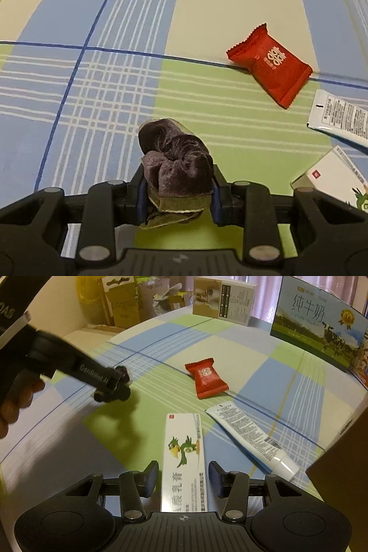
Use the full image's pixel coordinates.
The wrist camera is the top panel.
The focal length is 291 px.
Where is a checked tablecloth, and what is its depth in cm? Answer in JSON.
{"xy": [117, 16], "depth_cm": 27.2}
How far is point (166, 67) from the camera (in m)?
0.24
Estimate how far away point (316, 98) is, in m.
0.24
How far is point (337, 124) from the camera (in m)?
0.22
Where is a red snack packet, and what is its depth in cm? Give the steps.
Location: (269, 64)
Edge pixels: (244, 39), (299, 91)
Size in pixels = √((299 - 244)² + (91 - 39)²) = 76 px
Physical size ≈ 6.4 cm
Distance = focal length × physical size / size in pixels = 291 × 6.4 / 76 = 24.5 cm
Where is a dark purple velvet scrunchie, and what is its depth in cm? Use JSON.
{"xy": [176, 159], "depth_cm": 13.3}
